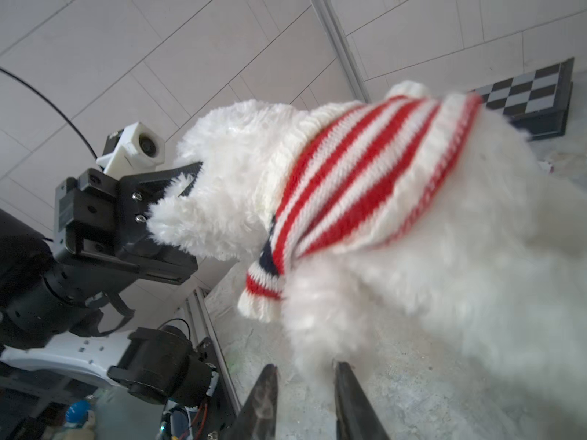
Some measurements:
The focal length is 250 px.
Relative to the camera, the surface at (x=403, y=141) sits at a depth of 93mm.
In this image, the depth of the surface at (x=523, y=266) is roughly 79mm.
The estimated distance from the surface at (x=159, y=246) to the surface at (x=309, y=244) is 139mm.
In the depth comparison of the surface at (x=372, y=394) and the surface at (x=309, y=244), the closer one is the surface at (x=309, y=244).
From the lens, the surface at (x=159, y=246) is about 191mm away.
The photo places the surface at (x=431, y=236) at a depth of 88mm.
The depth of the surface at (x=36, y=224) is 530mm.
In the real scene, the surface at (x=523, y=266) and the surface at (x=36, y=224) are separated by 757mm, point to point.
